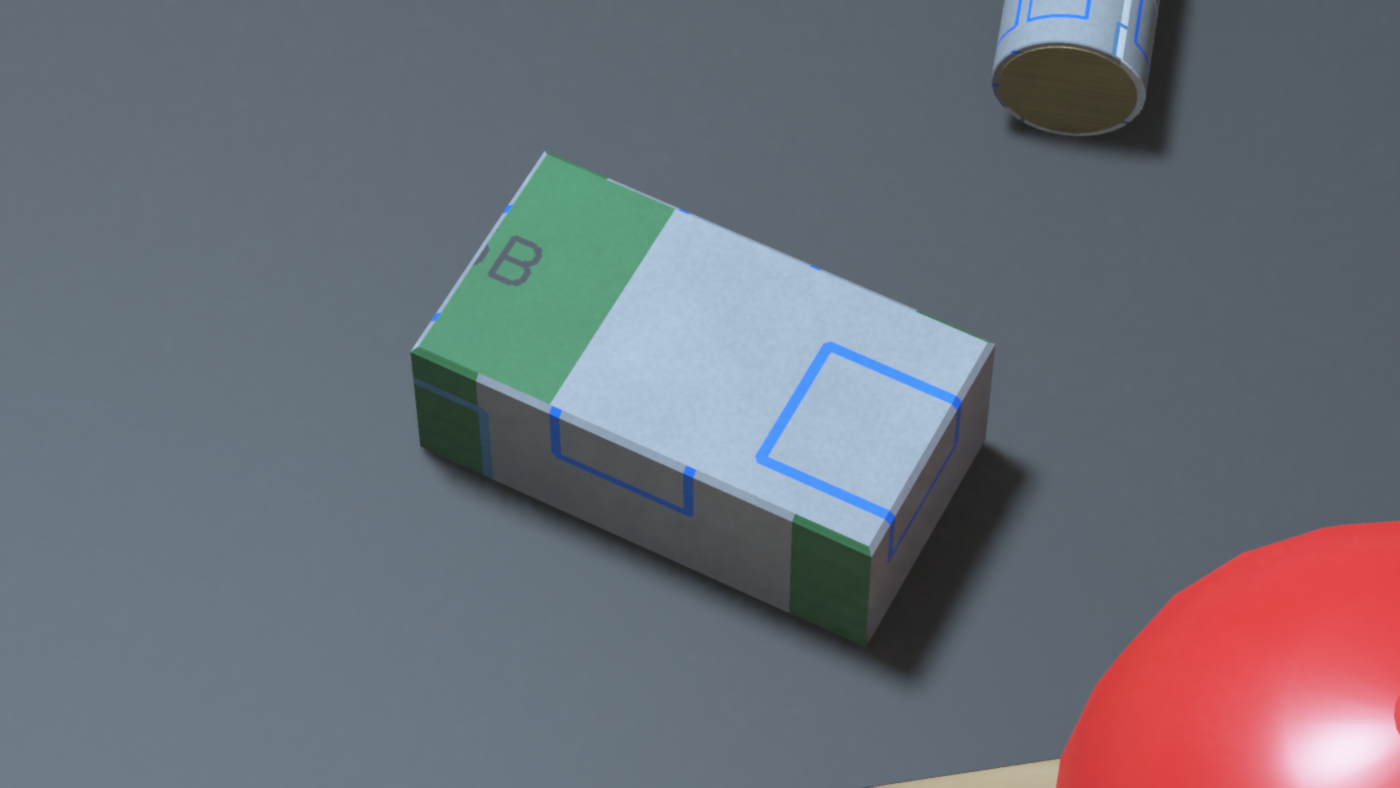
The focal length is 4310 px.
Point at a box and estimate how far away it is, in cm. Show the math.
Location: (703, 396)
Endpoints: (457, 282), (947, 503)
Span in the image = √((947 − 457)² + (503 − 282)²) = 538 px
Real span ≈ 6.9 cm
Depth = focal length × real span / span in the image = 4310 × 6.9 / 538 = 55.3 cm
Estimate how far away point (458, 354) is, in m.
0.544
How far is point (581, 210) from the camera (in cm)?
55.6
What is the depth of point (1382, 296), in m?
0.578
